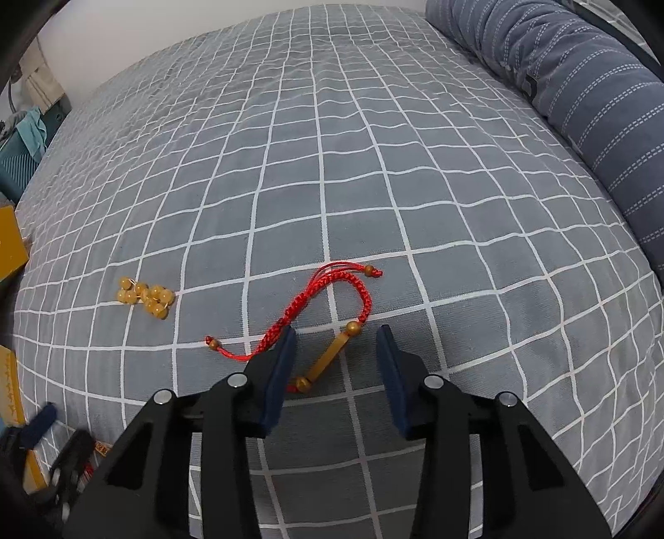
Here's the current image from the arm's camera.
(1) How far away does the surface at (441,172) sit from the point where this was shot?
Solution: 0.185 m
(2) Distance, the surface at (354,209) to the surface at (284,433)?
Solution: 0.141 m
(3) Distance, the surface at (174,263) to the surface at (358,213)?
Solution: 0.133 m
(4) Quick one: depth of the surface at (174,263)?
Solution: 0.152 m
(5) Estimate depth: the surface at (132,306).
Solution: 0.137 m
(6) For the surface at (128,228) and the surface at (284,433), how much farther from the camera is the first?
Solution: 0.070 m
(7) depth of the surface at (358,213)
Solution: 0.165 m
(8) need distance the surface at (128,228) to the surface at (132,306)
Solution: 0.088 m
